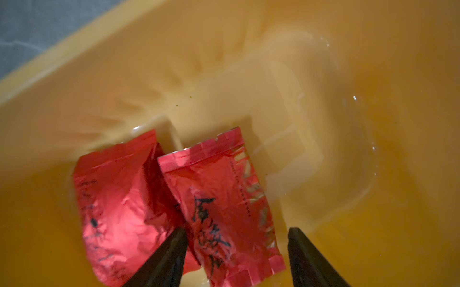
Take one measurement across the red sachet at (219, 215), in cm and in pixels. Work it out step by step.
Actual span ≈ 4.9 cm
Edge pixels: (191, 226), (266, 198)
Span in the image = √((266 - 191)² + (226 - 198)²) = 80 px
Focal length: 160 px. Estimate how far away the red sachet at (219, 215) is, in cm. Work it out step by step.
Distance from the camera = focal length × actual span / span in the image = 160 × 4.9 / 80 = 9.8 cm
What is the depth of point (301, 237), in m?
0.084
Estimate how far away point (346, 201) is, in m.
0.127
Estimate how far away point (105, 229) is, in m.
0.094
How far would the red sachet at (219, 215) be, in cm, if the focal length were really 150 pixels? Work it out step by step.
Distance from the camera = focal length × actual span / span in the image = 150 × 4.9 / 80 = 9.2 cm
